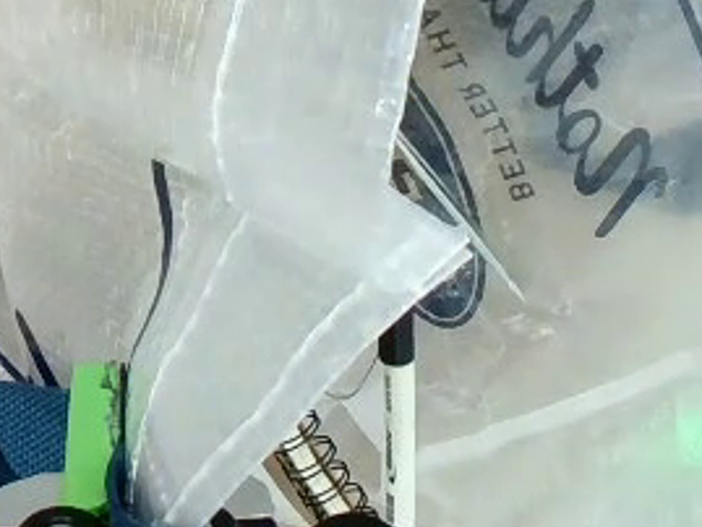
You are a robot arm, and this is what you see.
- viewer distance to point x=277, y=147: 11.5cm.
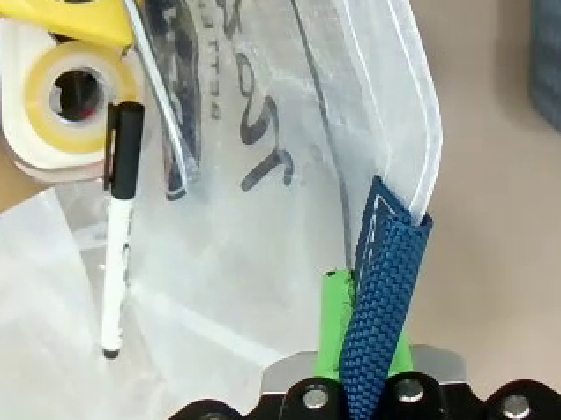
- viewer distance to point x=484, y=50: 30.0cm.
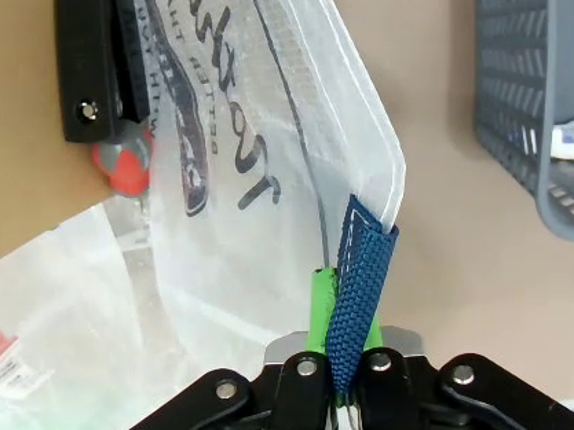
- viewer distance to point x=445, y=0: 28.6cm.
